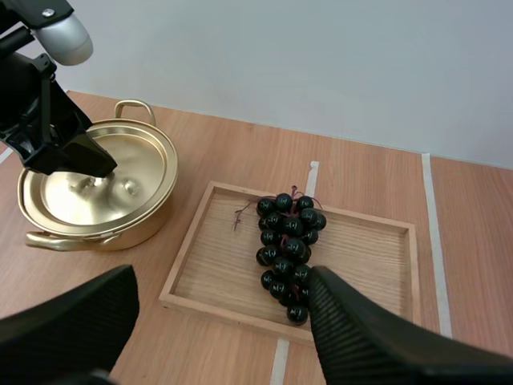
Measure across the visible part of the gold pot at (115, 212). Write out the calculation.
True size: about 17.6 cm
Opposite edges: (28, 245), (171, 143)
Size in pixels = sqrt((171 - 28)^2 + (245 - 143)^2) = 176 px
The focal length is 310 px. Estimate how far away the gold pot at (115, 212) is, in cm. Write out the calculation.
Depth = focal length * true size / size in pixels = 310 * 17.6 / 176 = 31.0 cm
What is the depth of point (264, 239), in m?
0.336
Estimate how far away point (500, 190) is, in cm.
43.1
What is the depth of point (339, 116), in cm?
45.4
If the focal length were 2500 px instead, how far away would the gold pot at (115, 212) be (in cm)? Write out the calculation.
Depth = focal length * true size / size in pixels = 2500 * 17.6 / 176 = 250.0 cm
